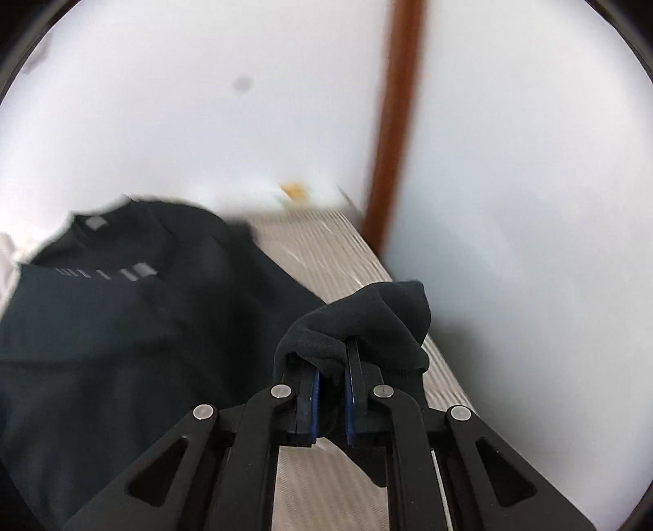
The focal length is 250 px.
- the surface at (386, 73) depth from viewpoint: 36.9 centimeters
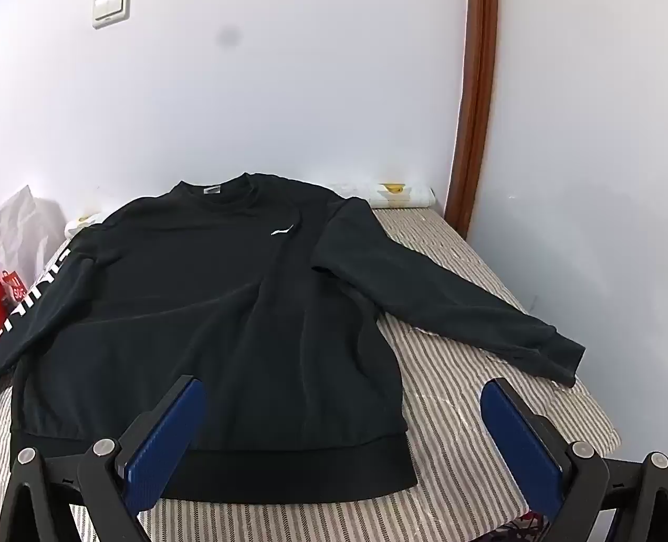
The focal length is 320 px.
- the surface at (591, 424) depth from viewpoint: 26.1 centimeters
